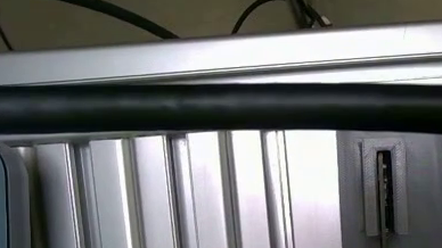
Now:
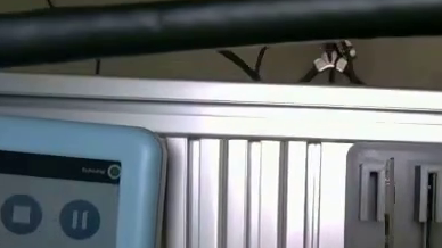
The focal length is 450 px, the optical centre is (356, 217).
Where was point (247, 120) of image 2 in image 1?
hidden
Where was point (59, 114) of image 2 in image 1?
out of view
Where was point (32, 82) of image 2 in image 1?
out of view
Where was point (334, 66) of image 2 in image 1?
hidden
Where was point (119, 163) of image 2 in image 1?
out of view
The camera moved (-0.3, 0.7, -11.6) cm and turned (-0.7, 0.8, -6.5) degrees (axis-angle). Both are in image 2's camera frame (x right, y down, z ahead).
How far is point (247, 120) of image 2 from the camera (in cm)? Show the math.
Same point in image 1: hidden, so can't triangulate
Depth by eye ≈ 29.7 cm
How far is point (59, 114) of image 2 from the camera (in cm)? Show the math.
Same point in image 1: out of view, so can't triangulate
Depth by eye ≈ 29.3 cm
